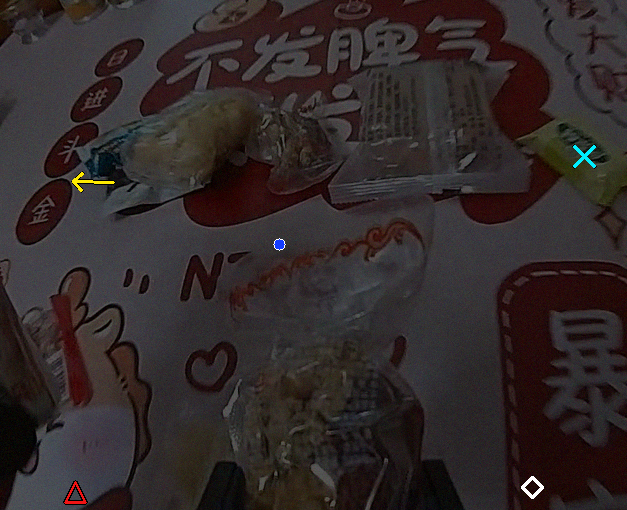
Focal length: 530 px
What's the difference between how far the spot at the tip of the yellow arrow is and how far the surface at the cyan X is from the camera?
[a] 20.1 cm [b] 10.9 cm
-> b
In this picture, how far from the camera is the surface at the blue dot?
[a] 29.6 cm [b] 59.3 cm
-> a
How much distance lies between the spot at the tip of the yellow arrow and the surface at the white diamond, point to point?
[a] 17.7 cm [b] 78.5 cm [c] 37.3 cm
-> c
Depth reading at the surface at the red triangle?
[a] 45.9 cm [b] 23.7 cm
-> b
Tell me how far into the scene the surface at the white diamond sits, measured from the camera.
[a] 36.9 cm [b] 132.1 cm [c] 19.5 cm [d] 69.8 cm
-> c
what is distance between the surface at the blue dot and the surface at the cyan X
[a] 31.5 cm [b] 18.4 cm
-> b
